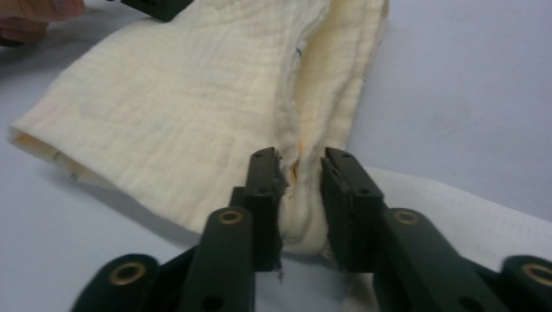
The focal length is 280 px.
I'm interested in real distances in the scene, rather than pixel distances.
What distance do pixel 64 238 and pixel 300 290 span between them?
108 mm

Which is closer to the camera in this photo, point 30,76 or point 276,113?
point 276,113

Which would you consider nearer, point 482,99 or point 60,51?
point 482,99

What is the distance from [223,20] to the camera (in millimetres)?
159

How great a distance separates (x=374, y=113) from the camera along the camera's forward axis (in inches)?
5.06

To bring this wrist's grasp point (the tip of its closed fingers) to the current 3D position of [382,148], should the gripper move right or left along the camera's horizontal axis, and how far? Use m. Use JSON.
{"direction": "right", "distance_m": 0.036}

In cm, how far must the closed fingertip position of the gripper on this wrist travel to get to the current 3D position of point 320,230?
3.2

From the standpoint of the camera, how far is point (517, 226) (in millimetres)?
94

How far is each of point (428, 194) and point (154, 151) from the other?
0.341ft

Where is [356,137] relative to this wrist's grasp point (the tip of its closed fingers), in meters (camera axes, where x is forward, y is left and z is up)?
(0.008, -0.026, 0.017)

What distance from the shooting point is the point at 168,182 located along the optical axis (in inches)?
3.90

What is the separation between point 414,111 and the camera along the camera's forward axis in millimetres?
125

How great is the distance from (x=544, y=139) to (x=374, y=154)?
0.210 ft

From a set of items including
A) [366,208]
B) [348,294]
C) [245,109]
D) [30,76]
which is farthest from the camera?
[30,76]

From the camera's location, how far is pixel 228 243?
0.060m

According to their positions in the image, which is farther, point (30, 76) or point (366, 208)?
point (30, 76)

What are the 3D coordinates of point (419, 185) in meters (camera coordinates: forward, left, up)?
(0.108, -0.056, -0.011)

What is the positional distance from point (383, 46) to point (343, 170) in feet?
0.325

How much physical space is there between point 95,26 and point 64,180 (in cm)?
14.0

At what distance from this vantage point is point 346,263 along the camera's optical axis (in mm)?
73

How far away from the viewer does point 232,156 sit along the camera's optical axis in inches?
4.11

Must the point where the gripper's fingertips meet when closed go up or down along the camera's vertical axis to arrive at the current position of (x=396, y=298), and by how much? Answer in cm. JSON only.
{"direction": "down", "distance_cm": 2.2}

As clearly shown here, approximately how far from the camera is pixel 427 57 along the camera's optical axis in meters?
0.139

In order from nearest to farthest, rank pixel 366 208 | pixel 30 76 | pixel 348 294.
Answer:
pixel 366 208 → pixel 348 294 → pixel 30 76

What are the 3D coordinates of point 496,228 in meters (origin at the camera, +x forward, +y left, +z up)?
(0.088, -0.069, -0.022)

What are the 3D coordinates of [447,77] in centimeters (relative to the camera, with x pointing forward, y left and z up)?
(13.1, -8.1, 3.7)

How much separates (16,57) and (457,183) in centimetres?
30.1
